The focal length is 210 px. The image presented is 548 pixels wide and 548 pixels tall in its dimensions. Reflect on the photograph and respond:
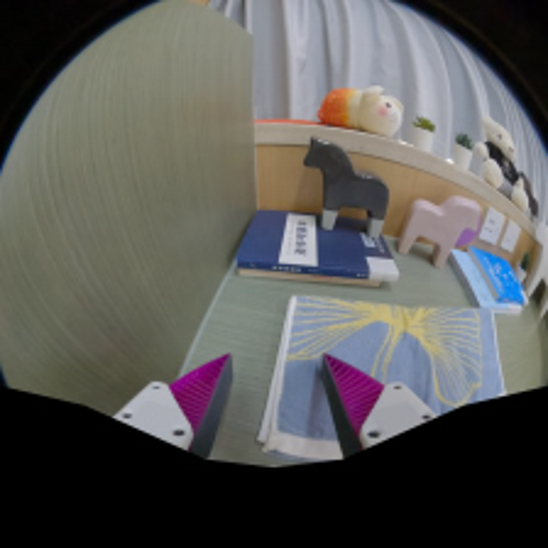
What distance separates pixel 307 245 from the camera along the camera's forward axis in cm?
30.8

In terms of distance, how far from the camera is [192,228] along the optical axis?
0.196m

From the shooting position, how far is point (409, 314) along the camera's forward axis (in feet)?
0.762

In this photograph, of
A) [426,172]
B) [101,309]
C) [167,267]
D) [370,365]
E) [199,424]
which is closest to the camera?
[199,424]

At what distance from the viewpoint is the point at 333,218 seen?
12.96 inches

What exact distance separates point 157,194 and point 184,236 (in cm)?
5.6

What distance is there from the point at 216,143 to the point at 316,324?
235 millimetres

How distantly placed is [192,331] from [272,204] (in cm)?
28.3

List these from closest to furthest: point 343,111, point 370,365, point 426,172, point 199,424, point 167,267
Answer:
point 199,424
point 167,267
point 370,365
point 426,172
point 343,111

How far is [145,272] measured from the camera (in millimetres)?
137

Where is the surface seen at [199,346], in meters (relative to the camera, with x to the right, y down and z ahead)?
(-0.085, 0.083, 0.223)

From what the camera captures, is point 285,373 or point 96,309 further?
point 285,373

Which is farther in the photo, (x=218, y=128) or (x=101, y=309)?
(x=218, y=128)

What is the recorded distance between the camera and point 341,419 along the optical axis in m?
0.087

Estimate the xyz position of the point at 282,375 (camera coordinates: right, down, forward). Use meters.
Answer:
(0.008, 0.097, 0.187)

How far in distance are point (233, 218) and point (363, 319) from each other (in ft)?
0.726

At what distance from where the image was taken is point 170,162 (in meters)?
0.139

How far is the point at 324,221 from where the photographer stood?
1.100 feet

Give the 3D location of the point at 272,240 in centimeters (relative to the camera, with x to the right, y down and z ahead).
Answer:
(-0.3, -4.8, 31.7)

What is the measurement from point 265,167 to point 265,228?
12.0 cm

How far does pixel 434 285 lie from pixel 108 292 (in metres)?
0.420

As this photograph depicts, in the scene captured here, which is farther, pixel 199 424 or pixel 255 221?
pixel 255 221

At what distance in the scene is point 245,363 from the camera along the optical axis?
0.210 meters
